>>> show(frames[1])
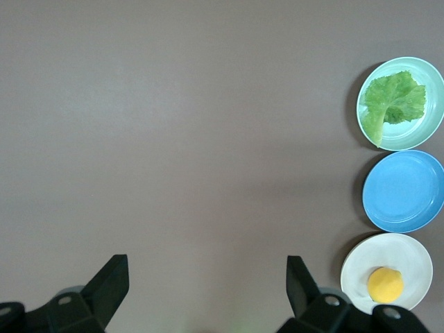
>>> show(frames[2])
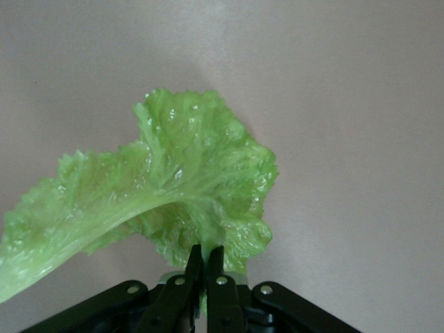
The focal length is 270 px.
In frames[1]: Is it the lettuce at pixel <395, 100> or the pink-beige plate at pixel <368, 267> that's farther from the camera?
pink-beige plate

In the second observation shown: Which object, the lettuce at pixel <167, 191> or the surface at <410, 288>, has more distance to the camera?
surface at <410, 288>

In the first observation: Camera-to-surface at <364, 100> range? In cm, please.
58.5

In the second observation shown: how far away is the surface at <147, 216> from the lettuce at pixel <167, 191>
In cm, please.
2.4

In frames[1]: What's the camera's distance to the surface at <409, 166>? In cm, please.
62.0

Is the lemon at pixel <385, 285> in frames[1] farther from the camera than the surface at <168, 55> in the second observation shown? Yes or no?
Yes.

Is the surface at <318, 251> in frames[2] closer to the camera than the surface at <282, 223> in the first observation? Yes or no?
Yes.

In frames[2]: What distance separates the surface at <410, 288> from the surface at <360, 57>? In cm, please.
21.1

